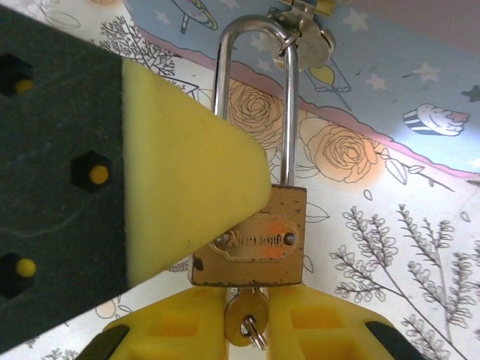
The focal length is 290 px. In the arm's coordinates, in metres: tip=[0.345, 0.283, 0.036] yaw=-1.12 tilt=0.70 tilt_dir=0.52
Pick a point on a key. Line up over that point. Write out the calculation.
Key: at (245, 319)
Spot straight below the gripper: (245, 291)
Error right in the image ≈ 0.001 m
Error up in the image ≈ -0.005 m
Image right, in the arm's axes = (cos(yaw), sin(yaw)) = (cos(-1.12), sin(-1.12)) = (0.436, -0.900)
Image up, in the arm's axes = (-sin(yaw), cos(yaw)) = (0.900, 0.436)
Move = error right · image right + error up · image up = 0.001 · (0.436, -0.900) + (-0.005) · (0.900, 0.436) = (-0.004, -0.003) m
Target = tip + move = (0.345, 0.283) + (-0.004, -0.003) = (0.341, 0.280) m
Length of the move = √((-0.004)² + (-0.003)²) = 0.005 m
Lined up already (within 0.02 m)? 0.005 < 0.02, so yes
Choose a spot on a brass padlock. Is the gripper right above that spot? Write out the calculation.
Brass padlock: at (251, 240)
Spot straight below the gripper: (245, 291)
Error right in the image ≈ 0.003 m
Error up in the image ≈ 0.014 m
Image right, in the arm's axes = (cos(yaw), sin(yaw)) = (cos(-1.12), sin(-1.12)) = (0.436, -0.900)
Image up, in the arm's axes = (-sin(yaw), cos(yaw)) = (0.900, 0.436)
Move = error right · image right + error up · image up = 0.003 · (0.436, -0.900) + 0.014 · (0.900, 0.436) = (0.014, 0.003) m
Target = tip + move = (0.345, 0.283) + (0.014, 0.003) = (0.359, 0.286) m
Length of the move = √(0.014² + 0.003²) = 0.014 m
Lined up (within 0.02 m)? 0.014 < 0.02, so yes
